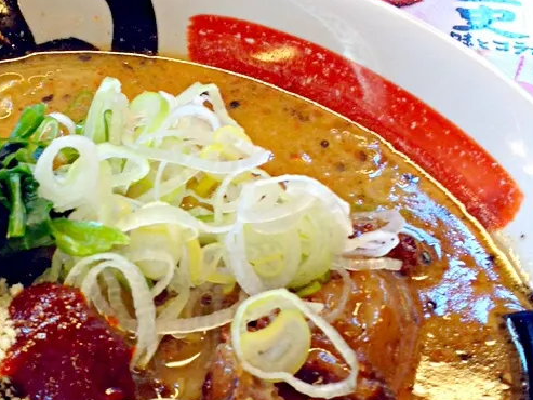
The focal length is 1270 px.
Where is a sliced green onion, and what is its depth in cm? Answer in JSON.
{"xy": [287, 343], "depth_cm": 21.3}
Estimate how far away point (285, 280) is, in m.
0.221
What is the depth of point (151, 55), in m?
0.270
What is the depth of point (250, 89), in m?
0.265
